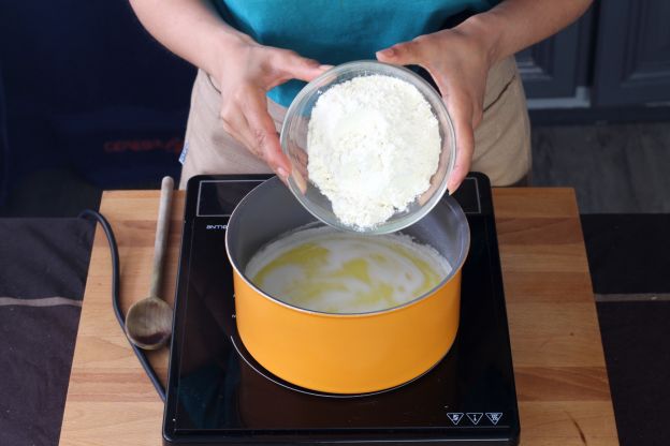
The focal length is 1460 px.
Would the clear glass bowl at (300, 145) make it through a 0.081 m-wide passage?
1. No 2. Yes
1. No
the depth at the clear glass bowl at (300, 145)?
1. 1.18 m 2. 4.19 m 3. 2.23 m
1. 1.18 m
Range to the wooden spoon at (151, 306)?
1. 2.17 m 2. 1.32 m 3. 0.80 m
2. 1.32 m
